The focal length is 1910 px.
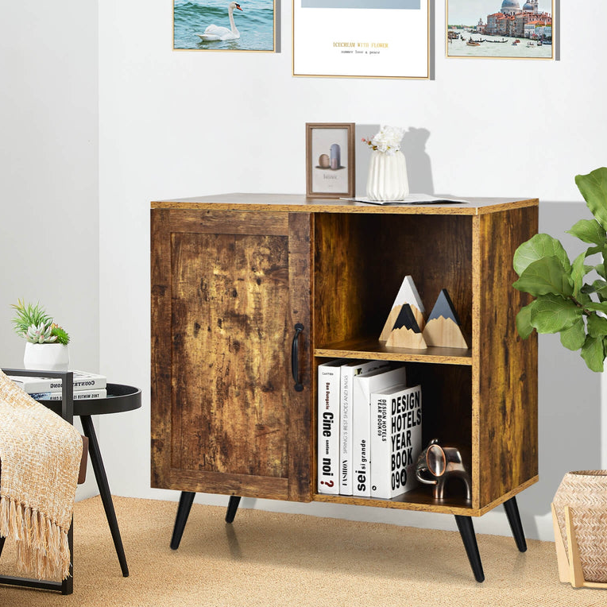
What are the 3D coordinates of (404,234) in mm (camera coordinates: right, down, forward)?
(327, -223, 6203)

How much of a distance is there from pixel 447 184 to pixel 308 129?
1.62 feet

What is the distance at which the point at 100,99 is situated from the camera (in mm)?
6996

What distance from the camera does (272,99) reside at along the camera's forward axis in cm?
657

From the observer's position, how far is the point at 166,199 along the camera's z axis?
6.87 meters

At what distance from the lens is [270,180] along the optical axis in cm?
660

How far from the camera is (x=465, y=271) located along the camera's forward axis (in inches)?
237

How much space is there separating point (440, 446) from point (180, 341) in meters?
0.84

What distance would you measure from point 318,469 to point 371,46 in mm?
1542

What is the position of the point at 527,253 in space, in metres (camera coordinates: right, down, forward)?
(0.61, -0.14, 5.20)

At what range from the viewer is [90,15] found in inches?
272

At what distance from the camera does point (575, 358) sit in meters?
6.02

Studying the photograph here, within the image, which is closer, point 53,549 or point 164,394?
point 53,549

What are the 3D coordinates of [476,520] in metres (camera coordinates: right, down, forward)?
(0.57, 0.72, 6.30)

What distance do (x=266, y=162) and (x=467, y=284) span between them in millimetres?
972

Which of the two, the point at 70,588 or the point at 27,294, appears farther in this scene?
the point at 27,294

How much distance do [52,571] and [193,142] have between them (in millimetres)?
2192

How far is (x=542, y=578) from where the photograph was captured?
5475mm

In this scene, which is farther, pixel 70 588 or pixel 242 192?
pixel 242 192

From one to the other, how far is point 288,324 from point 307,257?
0.71 ft

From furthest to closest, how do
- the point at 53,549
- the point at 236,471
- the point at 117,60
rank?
the point at 117,60
the point at 236,471
the point at 53,549

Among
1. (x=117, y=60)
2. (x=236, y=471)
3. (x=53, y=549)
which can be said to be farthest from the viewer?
(x=117, y=60)

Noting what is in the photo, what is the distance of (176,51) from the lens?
6.74 metres
